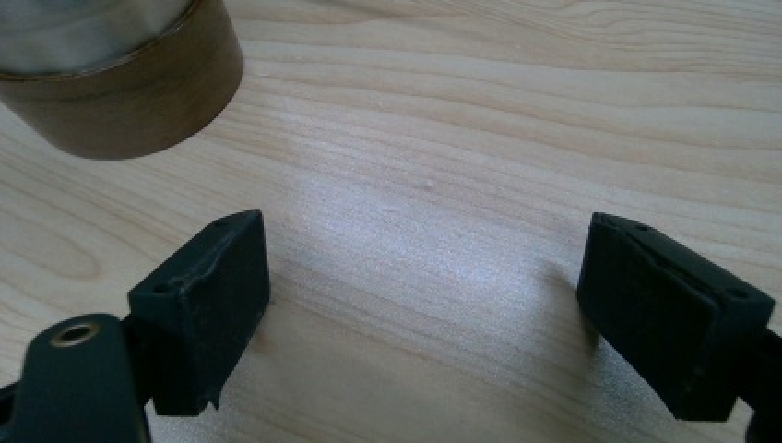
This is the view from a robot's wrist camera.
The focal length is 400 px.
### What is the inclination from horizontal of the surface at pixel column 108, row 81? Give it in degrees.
87

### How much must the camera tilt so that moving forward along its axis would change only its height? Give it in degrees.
27

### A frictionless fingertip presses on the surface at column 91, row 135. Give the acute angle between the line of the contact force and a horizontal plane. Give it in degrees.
3

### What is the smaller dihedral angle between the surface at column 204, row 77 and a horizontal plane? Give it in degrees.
87

